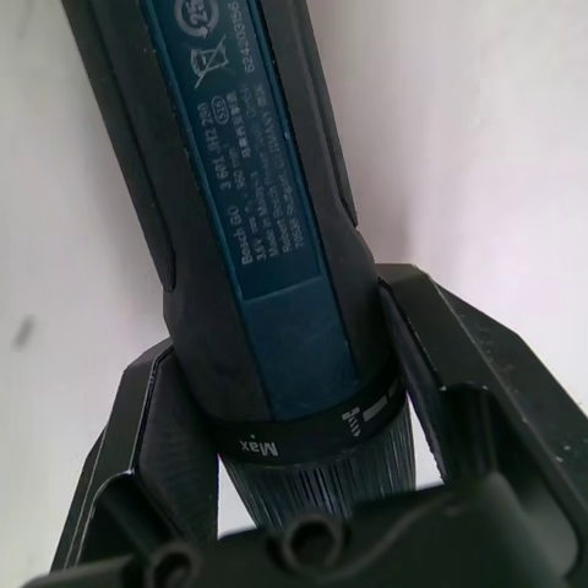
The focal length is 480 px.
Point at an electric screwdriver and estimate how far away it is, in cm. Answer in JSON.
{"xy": [216, 109], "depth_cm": 6.3}
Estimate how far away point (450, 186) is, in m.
0.100
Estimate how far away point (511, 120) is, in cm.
9.5
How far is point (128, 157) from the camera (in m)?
0.067
